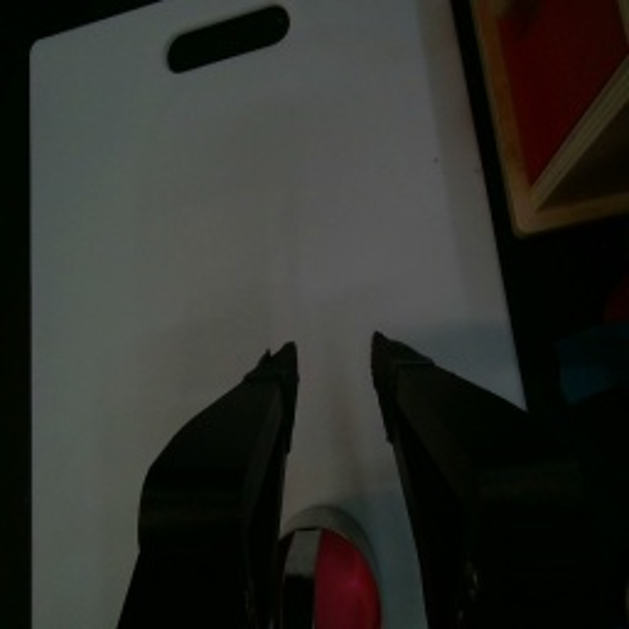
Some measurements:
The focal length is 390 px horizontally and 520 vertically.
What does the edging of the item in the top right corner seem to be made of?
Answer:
It seems to be made of light-coloured wood.
Guess how far the white board at [246, 222] is from the lens.
Answer:
216 mm
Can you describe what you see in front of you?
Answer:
The scene is dimly lit, with a large white board that has a slot-shaped handle hole lying on a dark surface. My two dark gripper fingers reach in from the bottom, and a rounded red object with a silvery-grey rim sits between them. At the upper right is part of a wooden-edged tray or box with a red area inside.
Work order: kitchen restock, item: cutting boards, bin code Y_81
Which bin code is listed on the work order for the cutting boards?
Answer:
Y_81
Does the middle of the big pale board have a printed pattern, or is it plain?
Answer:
Plain, with no printed pattern
Would the spot at [310, 217] be more than 290 mm from the camera in this shot?
Answer:
No
